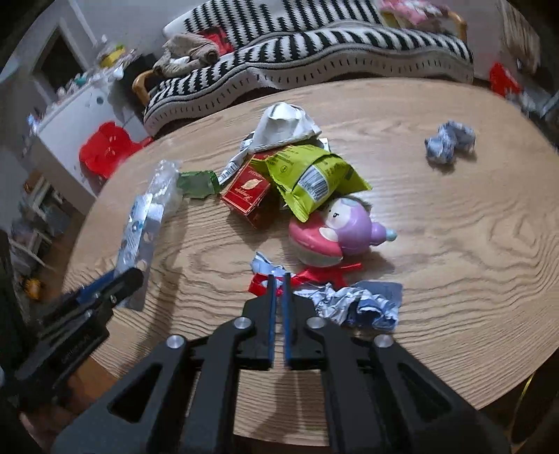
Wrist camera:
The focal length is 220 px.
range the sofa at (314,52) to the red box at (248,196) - 76 cm
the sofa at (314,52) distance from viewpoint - 60 cm
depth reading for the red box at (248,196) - 21 cm
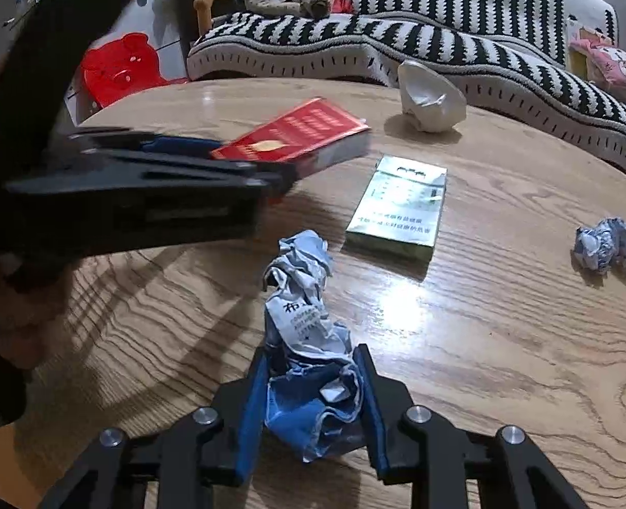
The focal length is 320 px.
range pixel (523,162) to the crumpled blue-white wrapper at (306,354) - 33 cm
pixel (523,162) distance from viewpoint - 28 cm
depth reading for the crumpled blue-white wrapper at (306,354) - 10 cm
